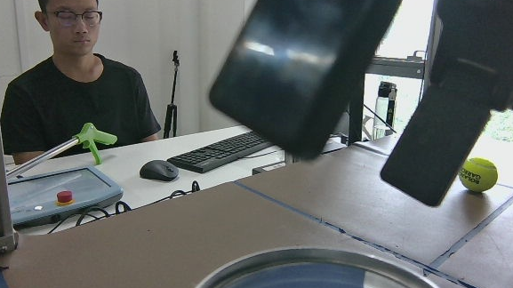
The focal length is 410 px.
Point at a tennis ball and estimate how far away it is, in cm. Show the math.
Pixel: (479, 172)
Edges: (478, 157), (478, 191)
Size in the image = 191 − 157 = 34 px
Physical size ≈ 6.3 cm
Depth = focal length × physical size / size in the image = 410 × 6.3 / 34 = 76.0 cm
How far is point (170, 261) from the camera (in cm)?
52.1
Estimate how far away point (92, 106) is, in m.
1.270
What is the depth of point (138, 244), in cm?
56.1
